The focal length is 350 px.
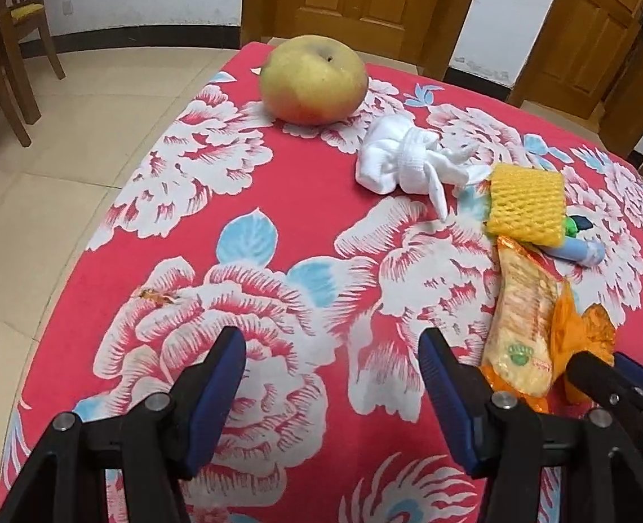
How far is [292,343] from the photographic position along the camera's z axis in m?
0.155

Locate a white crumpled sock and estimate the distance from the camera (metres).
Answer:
(408, 159), 0.191 metres

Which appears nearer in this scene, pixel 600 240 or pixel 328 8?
pixel 600 240

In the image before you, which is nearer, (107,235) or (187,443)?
(187,443)

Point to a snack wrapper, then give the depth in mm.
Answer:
[523, 317], 152 mm

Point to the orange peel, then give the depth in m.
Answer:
(582,328), 0.138 m

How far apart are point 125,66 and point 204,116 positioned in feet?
5.219

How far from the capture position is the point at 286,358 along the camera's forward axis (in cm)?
15.0

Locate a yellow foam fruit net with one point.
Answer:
[526, 204]

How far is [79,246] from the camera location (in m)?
0.783

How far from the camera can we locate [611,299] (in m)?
0.193

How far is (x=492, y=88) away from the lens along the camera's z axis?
1381 mm

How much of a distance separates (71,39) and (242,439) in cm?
231.3

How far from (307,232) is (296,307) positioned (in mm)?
46

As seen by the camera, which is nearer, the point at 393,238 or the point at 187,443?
the point at 187,443

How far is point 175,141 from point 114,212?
0.235 ft

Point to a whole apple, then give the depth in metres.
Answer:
(315,80), 0.198 metres

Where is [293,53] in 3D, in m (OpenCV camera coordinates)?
(-0.019, -0.135, 0.198)

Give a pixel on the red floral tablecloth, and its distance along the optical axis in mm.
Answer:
(284, 221), 193 mm

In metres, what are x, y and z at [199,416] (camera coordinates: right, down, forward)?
(-0.030, 0.039, 0.077)

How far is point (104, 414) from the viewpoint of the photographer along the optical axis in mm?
121

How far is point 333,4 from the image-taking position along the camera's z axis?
4.411 feet

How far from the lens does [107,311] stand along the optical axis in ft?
0.484
